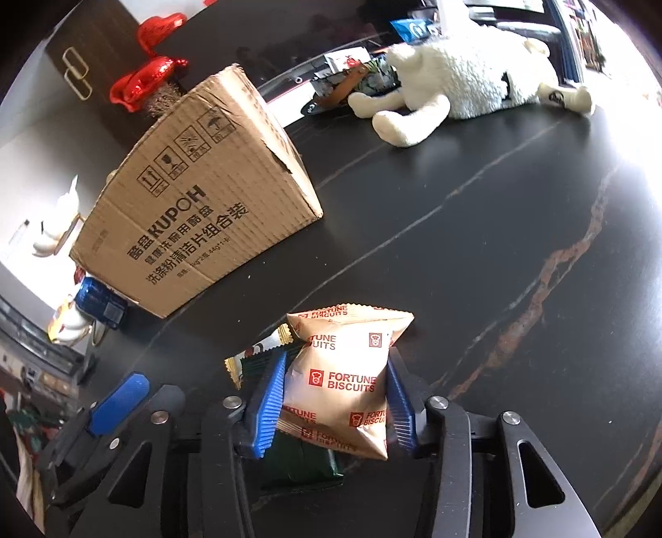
Prompt: what's the real distance the cardboard box located at [198, 215] to the spot at pixel [396, 289]
Answer in cm. Tell me briefly.
Response: Estimated: 15.9 cm.

Prompt: The cardboard box located at [198, 215] and the spot at pixel [500, 373]: which of them is farther from the lens? Tell me briefly.
Response: The cardboard box located at [198, 215], it's more distant.

Prompt: From the camera, how far is the spot at pixel [333, 310]? Answer in cm. Tell me briefly.
Response: It's roughly 13.2 cm from the lens.

Prompt: how far away is the spot at pixel [401, 409] from the camera in this shot
Answer in cm. Tell me briefly.
Response: Approximately 8.0 cm.

Prompt: Find the distance between the spot at pixel [281, 78] and the camera. Answer in cm. Tell me briefly.
Response: Close to 112.5 cm.

Prompt: Distance of the spot at pixel [194, 356] from camera < 30 cm?
Response: Yes.

Prompt: Measure the spot at pixel [194, 356] to the spot at pixel [500, 373], straight line. Answer in cm. Tell me briefly.
Response: My estimate is 23.8 cm.

Prompt: What's the spatial distance between the spot at pixel [279, 377] and the spot at pixel [333, 310]? Answer in cm. Tell me briefly.
Response: About 4.7 cm.

